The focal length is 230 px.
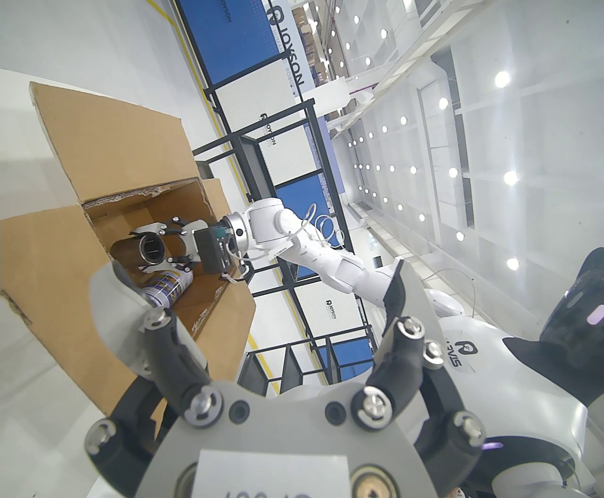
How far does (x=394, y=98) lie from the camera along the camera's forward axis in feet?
16.328

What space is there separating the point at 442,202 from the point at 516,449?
573.6 centimetres

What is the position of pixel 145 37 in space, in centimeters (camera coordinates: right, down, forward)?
(-126.3, -190.3, 182.3)

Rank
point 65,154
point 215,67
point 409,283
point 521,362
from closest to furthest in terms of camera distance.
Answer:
point 409,283
point 65,154
point 521,362
point 215,67

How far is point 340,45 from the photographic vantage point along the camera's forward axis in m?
4.752

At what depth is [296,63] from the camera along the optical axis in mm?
2650

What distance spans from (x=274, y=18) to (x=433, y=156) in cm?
399.0

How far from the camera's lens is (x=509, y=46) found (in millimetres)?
2807

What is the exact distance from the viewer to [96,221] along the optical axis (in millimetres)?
396

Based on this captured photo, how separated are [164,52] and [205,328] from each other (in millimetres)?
2940

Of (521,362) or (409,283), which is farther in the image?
(521,362)

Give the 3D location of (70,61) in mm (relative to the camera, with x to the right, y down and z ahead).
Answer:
(-1186, -1041, 1072)

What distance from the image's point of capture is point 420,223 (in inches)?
226.04

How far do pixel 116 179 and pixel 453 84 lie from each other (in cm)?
564.3

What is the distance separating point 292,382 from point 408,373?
1807 mm

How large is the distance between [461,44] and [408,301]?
18.277 feet

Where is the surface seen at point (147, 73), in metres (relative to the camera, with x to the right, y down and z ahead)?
(-1.158, -1.478, 1.750)

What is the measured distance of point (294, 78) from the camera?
264.2 centimetres

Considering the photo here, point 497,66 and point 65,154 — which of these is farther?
point 497,66

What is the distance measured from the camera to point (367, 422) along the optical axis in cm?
5.2

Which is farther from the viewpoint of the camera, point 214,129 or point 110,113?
point 214,129

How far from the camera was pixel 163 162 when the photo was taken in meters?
0.375

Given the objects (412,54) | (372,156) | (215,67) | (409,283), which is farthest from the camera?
(372,156)
